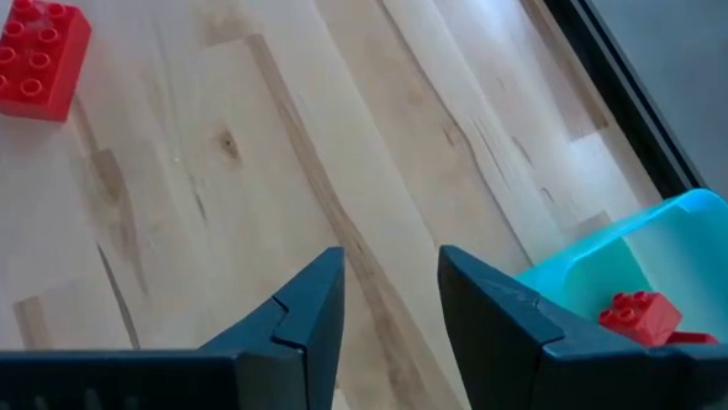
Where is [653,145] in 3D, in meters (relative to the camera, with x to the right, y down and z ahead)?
(0.212, -0.044, 0.292)

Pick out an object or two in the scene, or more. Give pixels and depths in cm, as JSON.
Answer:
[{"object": "teal bin", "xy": [661, 245], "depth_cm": 27.2}]

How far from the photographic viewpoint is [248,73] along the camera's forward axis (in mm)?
252

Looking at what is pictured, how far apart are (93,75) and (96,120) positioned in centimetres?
2.9

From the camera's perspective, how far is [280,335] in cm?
6.2

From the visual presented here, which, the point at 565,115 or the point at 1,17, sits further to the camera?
the point at 565,115

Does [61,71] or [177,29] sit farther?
[177,29]

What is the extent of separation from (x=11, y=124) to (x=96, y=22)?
77 millimetres

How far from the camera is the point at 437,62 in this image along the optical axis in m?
0.284

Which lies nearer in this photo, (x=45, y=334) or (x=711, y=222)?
(x=45, y=334)

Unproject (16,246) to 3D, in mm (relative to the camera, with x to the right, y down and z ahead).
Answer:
(-177, 21, 202)

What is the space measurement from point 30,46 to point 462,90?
0.848ft

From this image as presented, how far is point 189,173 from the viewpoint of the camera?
0.229 m

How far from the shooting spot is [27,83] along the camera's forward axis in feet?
0.675

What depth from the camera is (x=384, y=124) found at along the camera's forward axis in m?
0.264

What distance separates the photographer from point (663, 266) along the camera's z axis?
0.274 metres

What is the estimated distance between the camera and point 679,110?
1453 mm

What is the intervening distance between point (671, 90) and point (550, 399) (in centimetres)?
185.1
